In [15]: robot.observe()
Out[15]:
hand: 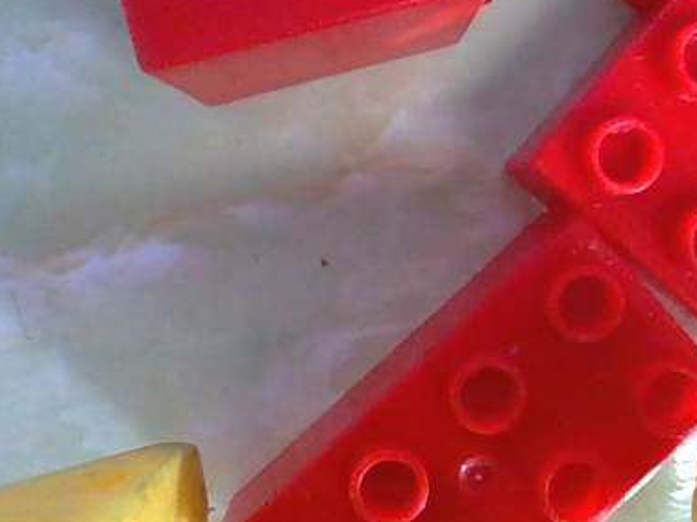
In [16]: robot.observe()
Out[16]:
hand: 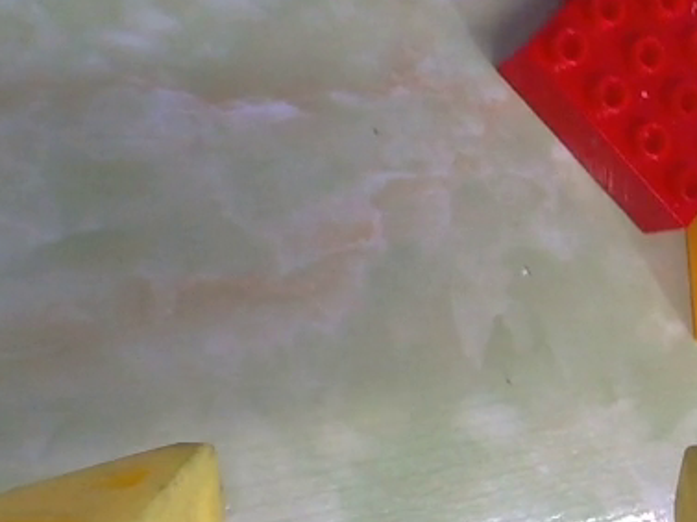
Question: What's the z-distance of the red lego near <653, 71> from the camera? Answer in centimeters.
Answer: 18.7

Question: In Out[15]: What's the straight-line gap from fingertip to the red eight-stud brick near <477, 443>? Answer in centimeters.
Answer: 0.8

